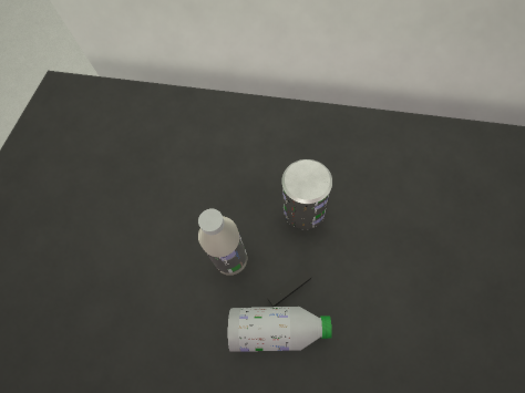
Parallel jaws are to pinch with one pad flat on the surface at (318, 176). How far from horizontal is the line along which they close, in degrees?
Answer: 90°
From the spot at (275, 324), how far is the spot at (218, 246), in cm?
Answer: 13.3 cm
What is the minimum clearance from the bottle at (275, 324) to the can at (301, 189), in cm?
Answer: 13.0 cm
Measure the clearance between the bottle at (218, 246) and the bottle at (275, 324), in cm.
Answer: 5.7 cm
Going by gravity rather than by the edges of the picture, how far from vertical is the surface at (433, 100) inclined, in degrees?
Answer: 0°
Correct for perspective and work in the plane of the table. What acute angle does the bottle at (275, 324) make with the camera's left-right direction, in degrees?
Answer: 0°
